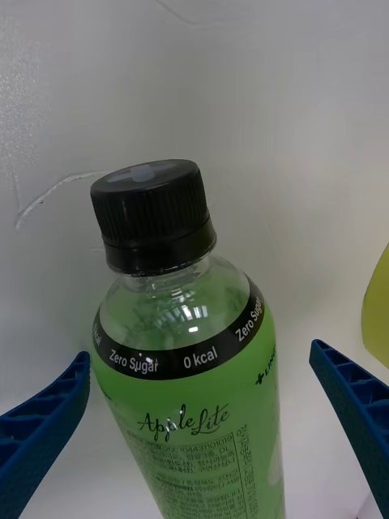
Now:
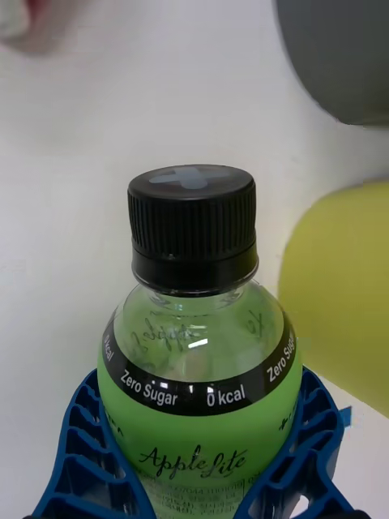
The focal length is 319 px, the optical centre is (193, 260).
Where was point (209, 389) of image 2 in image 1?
moved
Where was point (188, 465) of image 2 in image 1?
moved
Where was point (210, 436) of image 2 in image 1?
moved
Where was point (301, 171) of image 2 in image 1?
out of view
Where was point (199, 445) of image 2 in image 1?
moved
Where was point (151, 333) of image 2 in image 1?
moved
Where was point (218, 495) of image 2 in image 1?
moved
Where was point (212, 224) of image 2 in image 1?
moved
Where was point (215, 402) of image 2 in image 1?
moved
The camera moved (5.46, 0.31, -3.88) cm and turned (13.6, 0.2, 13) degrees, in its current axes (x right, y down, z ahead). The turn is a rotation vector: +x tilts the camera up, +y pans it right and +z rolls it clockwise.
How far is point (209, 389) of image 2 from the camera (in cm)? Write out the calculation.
Match in image 1: it moved, so can't triangulate
Estimated depth ~ 8.5 cm
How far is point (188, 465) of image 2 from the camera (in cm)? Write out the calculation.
Match in image 1: it moved, so can't triangulate
Estimated depth ~ 9.0 cm
